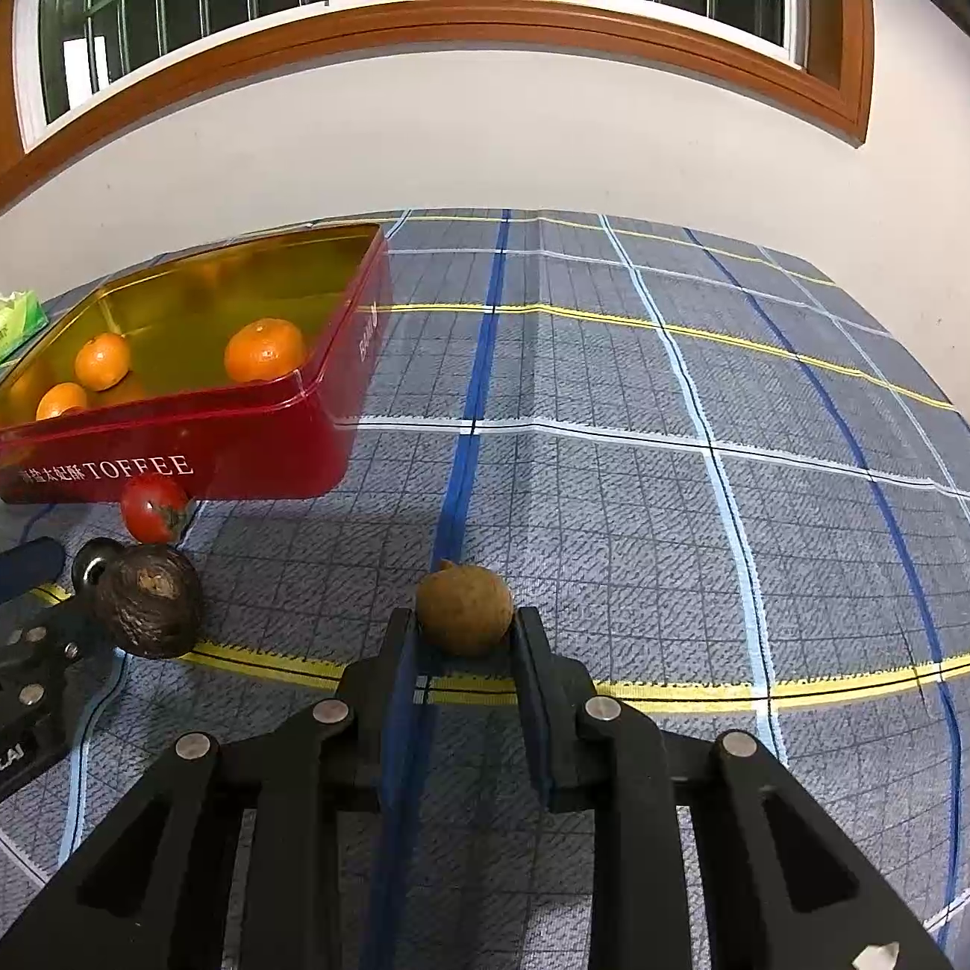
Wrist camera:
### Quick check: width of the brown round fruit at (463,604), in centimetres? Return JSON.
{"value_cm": 2.5}

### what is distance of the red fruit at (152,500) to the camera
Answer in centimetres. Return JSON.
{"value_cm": 13.8}

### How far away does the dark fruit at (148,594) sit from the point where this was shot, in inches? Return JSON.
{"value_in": 4.4}

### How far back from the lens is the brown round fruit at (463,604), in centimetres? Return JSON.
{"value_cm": 11.3}

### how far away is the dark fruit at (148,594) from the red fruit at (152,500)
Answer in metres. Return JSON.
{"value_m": 0.042}

